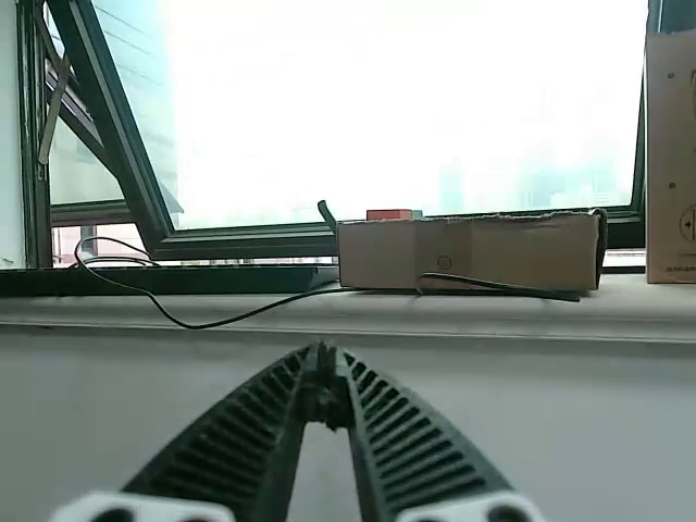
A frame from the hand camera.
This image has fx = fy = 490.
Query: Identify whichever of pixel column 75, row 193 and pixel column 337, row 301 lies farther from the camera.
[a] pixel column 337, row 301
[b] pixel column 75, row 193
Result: [b]
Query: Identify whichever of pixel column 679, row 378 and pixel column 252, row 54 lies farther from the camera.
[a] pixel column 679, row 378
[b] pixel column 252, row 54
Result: [b]
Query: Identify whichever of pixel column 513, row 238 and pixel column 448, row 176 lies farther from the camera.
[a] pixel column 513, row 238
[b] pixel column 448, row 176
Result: [b]
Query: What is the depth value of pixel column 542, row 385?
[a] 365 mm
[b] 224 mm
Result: [a]
